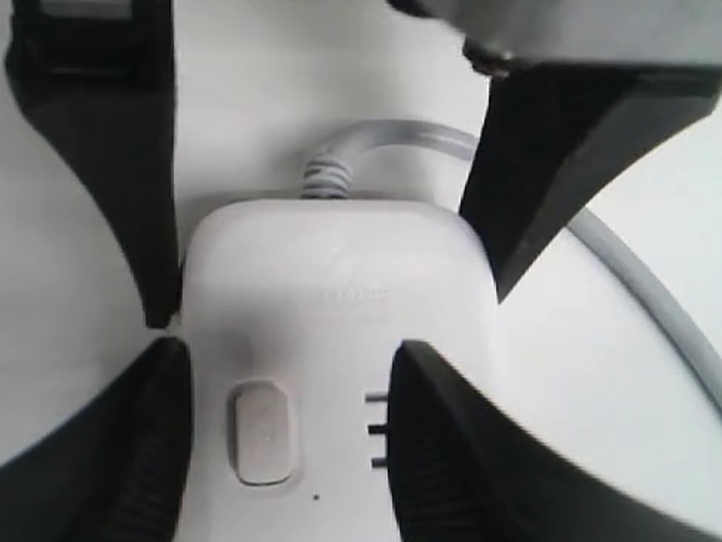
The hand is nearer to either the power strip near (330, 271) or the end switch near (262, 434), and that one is the end switch.
